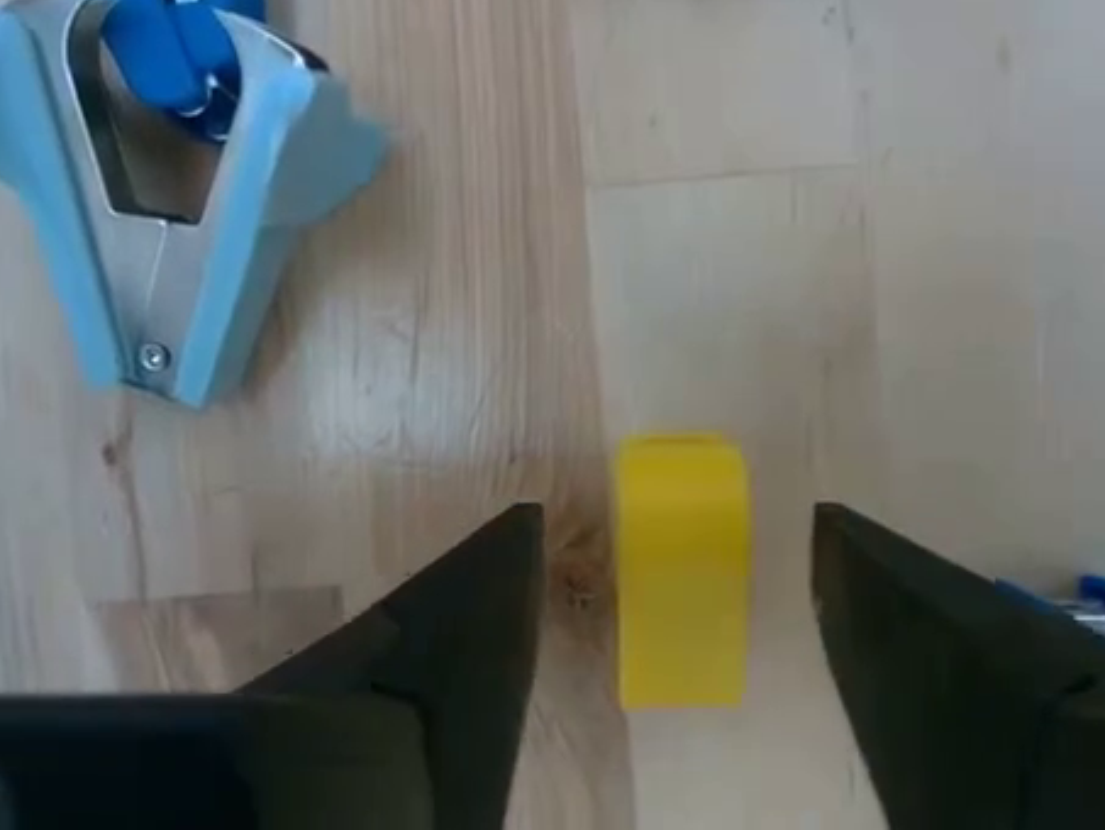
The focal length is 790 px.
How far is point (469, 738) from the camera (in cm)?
7.0
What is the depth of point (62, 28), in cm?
10.2
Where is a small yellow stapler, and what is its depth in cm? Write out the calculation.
Pixel: (676, 560)
Edge pixels: (615, 571), (750, 571)
Size in the image = 750 − 615 = 135 px
True size ≈ 1.8 cm
Depth = focal length × true size ÷ size in the image = 790 × 1.8 ÷ 135 = 10.5 cm
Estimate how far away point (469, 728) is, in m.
0.069
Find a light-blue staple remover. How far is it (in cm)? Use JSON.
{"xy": [154, 196], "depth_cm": 12.0}
